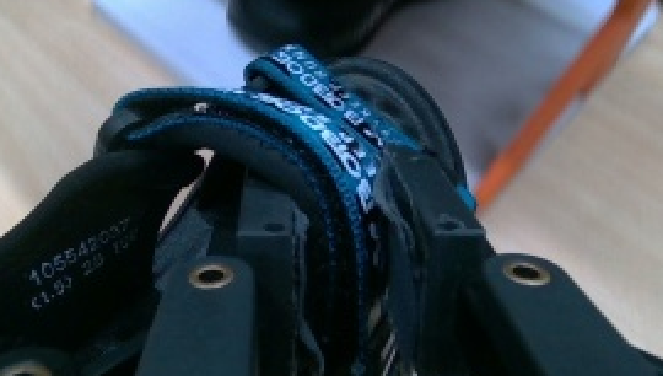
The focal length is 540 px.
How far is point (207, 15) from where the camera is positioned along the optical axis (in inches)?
11.04

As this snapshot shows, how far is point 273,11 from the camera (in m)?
0.247

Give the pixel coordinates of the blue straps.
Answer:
[332,133]

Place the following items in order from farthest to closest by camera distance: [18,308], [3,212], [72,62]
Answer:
[72,62], [3,212], [18,308]

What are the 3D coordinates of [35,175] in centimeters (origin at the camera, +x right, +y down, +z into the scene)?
(-12.6, -0.5, 21.8)

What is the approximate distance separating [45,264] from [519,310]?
0.073 m

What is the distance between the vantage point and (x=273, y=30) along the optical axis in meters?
0.249

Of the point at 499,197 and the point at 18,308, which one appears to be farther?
the point at 499,197

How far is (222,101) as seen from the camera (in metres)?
0.106

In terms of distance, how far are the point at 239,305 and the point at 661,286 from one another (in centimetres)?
22.3

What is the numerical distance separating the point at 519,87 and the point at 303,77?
7.00 inches

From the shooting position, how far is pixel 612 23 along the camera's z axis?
0.616 feet

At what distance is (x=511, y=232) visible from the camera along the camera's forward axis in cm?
23.5

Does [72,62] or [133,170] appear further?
[72,62]

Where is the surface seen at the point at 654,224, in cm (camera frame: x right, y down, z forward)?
(14.3, 1.6, 24.8)

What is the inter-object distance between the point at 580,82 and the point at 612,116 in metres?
0.106

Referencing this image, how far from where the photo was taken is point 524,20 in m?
0.313

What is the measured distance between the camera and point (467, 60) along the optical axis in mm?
283
